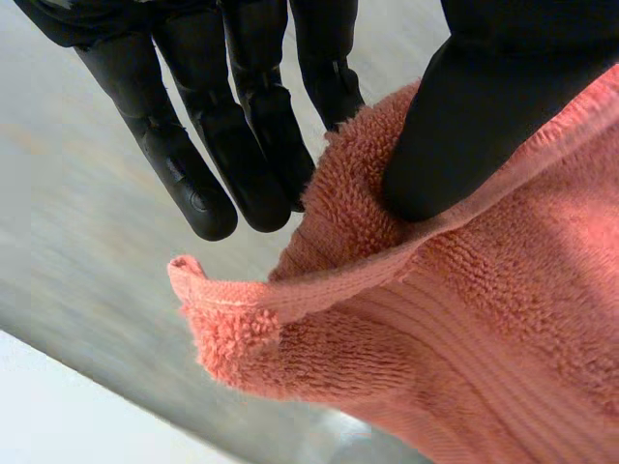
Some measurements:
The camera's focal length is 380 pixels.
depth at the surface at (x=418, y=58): 0.538 meters
